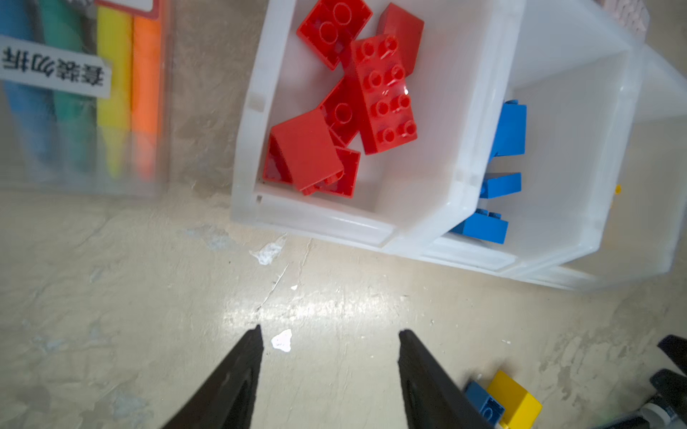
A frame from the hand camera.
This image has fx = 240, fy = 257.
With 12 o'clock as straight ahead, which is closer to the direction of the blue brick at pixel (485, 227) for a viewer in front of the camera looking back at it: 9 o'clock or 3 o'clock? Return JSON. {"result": "9 o'clock"}
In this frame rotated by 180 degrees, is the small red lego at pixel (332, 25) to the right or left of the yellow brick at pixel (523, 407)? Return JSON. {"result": "right"}
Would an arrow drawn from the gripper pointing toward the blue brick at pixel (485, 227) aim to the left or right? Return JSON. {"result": "right"}
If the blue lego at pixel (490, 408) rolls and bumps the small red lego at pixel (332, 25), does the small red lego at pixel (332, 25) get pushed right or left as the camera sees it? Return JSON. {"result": "left"}
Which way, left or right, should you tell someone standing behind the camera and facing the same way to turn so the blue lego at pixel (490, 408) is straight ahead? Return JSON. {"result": "right"}
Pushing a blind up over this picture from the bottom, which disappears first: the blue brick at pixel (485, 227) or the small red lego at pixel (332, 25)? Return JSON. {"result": "the blue brick"}
